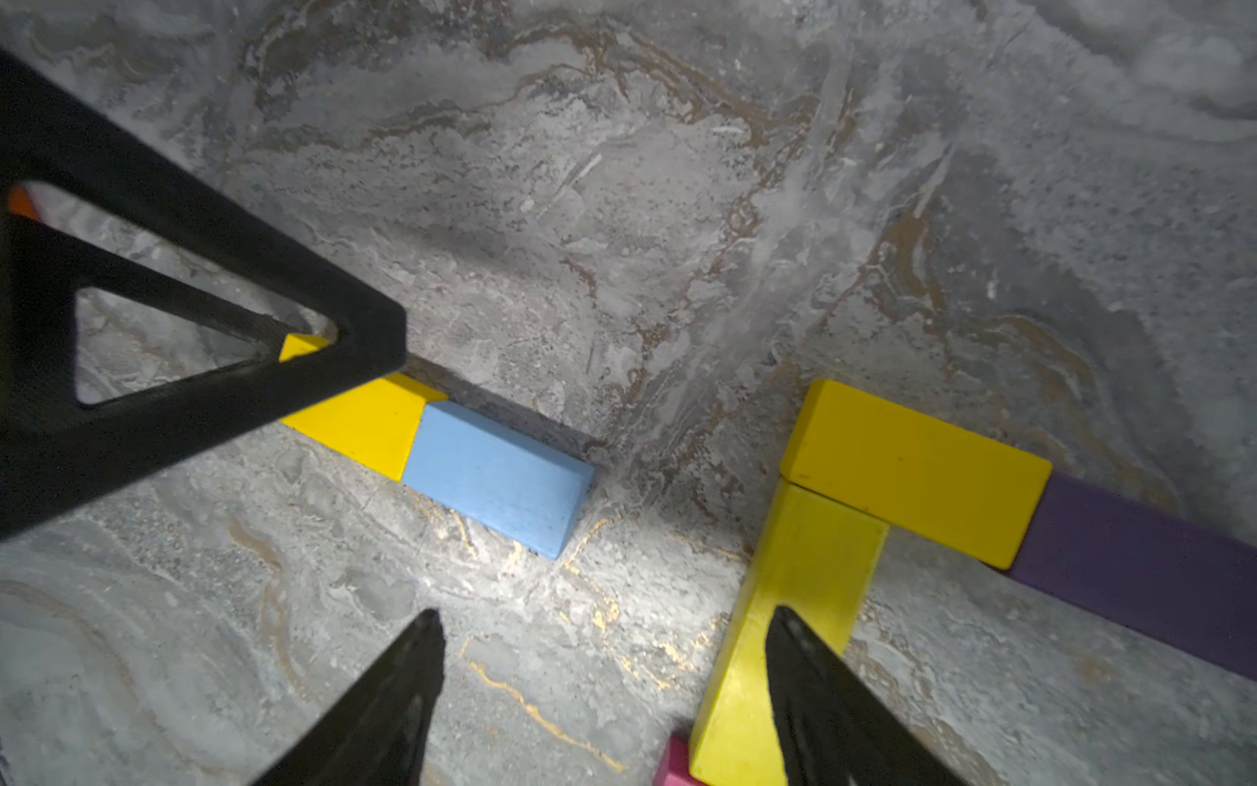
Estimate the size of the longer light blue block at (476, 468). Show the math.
Actual span ≈ 6.0 cm
Endpoints: (415, 441), (576, 514)
Span in pixels = √((576 − 415)² + (514 − 441)²) = 177 px
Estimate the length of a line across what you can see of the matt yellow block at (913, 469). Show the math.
Actual span ≈ 3.0 cm
Endpoints: (891, 523), (935, 419)
Span in pixels = √((935 − 891)² + (523 − 419)²) = 113 px
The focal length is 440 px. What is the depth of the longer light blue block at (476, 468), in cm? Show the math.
Distance = focal length × actual span / span in pixels = 440 × 6.0 / 177 = 14.9 cm
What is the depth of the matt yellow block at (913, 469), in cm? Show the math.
Distance = focal length × actual span / span in pixels = 440 × 3.0 / 113 = 11.7 cm
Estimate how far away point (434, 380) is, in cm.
16.7
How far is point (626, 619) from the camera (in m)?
0.153
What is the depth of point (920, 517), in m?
0.123
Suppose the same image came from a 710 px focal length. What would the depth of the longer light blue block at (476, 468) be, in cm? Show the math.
Distance = focal length × actual span / span in pixels = 710 × 6.0 / 177 = 24.1 cm
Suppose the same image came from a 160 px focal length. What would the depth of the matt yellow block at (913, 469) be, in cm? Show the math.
Distance = focal length × actual span / span in pixels = 160 × 3.0 / 113 = 4.2 cm
